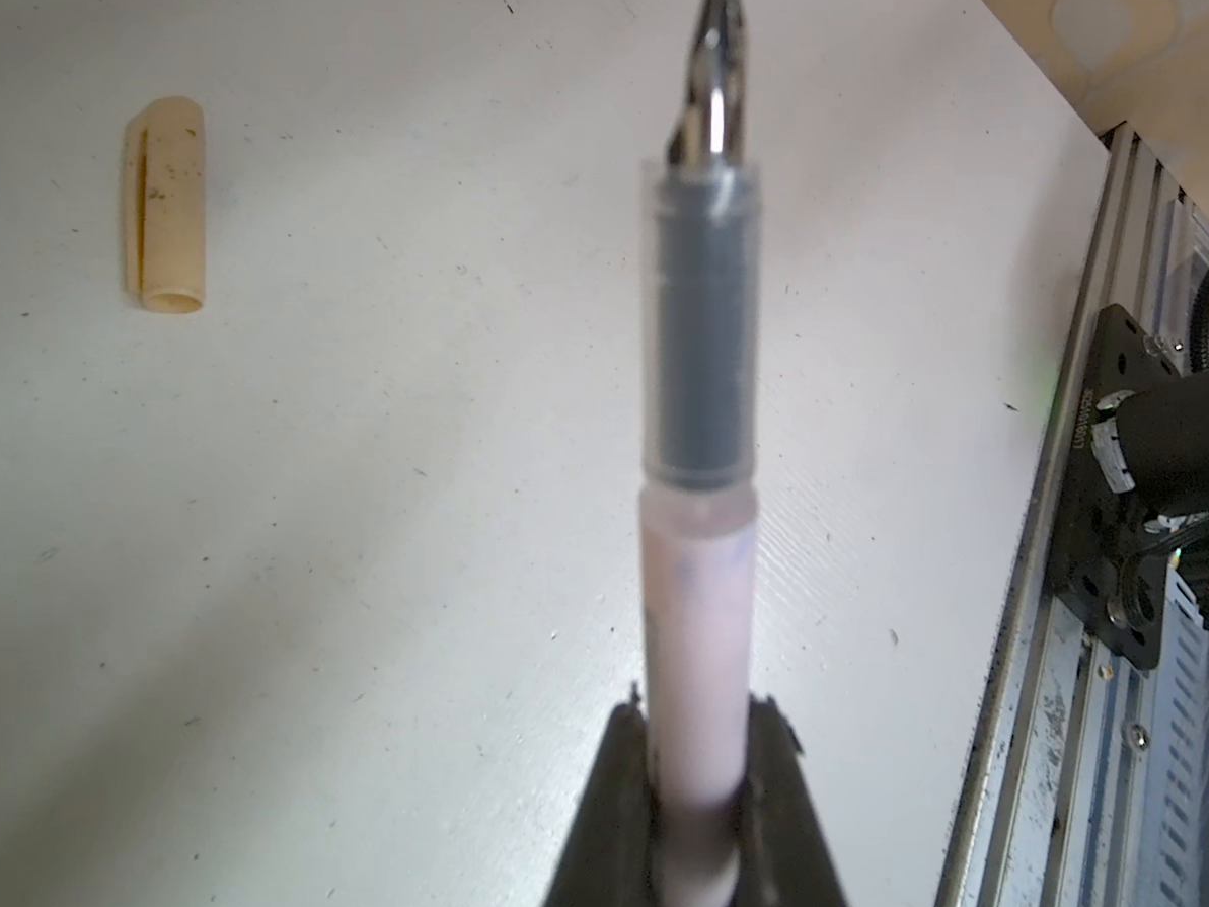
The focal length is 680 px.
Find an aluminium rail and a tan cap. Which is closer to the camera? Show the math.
Aluminium rail: pixel (1051, 699), depth ≈ 29.1 cm
Tan cap: pixel (164, 208), depth ≈ 17.9 cm
Comparison: 17.9 < 29.1
Closer: tan cap
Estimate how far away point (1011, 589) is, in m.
0.31
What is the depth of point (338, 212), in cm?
21.2
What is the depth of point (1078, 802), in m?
0.28
